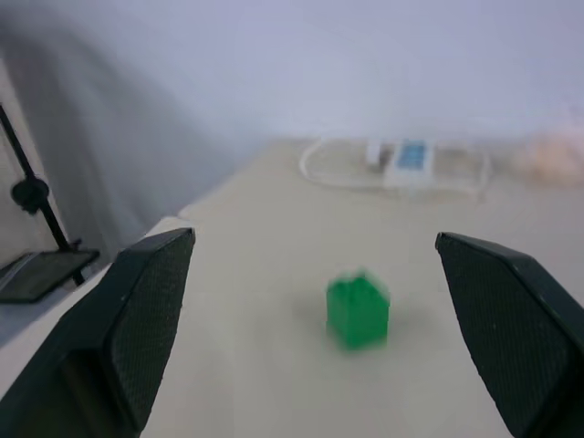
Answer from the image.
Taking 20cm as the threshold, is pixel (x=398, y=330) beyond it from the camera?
Yes.
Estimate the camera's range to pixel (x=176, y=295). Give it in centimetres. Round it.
9cm.
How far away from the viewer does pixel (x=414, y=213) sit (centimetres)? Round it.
41cm.
